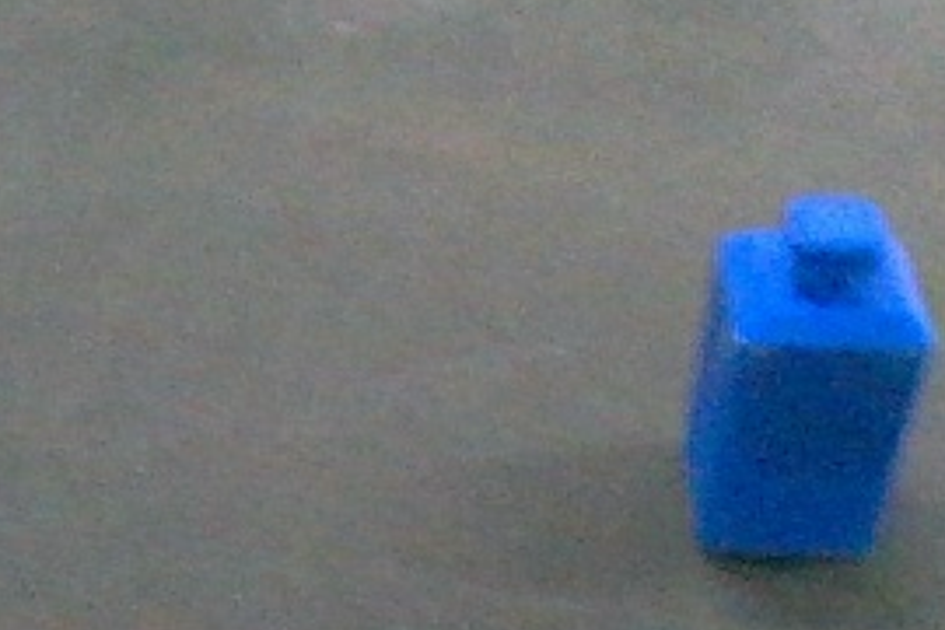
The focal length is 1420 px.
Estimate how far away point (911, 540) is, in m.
0.38
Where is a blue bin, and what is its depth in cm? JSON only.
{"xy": [817, 327], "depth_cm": 33.4}
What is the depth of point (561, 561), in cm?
38.2
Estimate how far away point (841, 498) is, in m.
0.36
